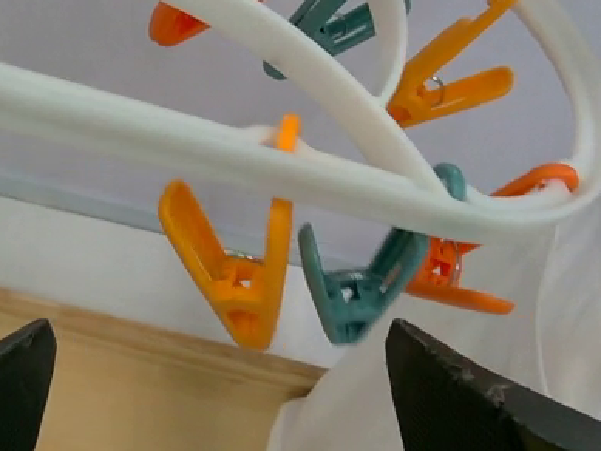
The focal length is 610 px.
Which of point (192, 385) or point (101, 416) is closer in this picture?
point (101, 416)

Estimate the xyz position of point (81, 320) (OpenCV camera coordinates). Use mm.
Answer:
(-197, 85, 523)

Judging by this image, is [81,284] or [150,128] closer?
[150,128]

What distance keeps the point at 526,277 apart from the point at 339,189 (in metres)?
0.245

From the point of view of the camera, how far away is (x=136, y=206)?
2.222 feet

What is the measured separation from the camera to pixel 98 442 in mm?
511

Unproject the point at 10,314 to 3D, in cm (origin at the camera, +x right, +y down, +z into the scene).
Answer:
(-26.0, 7.9, 51.4)

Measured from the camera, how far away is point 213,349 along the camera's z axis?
560 mm

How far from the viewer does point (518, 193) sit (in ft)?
0.521

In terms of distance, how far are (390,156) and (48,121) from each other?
69mm

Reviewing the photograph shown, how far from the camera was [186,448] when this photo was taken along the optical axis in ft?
1.780

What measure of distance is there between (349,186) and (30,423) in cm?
8.5

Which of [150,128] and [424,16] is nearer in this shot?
[150,128]

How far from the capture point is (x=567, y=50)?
202mm

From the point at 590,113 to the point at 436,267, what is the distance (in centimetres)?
6.5

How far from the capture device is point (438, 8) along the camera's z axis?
50.0cm

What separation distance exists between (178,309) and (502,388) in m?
0.550

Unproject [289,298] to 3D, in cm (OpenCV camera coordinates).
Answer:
(-1.4, 8.4, 69.4)

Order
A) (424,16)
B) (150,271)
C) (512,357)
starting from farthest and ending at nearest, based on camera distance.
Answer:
(150,271), (424,16), (512,357)

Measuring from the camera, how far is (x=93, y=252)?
2.036 feet

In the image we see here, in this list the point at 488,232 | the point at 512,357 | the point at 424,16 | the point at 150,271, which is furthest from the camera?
the point at 150,271

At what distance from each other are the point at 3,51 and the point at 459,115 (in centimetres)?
41.8

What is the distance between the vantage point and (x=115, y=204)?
0.668 m
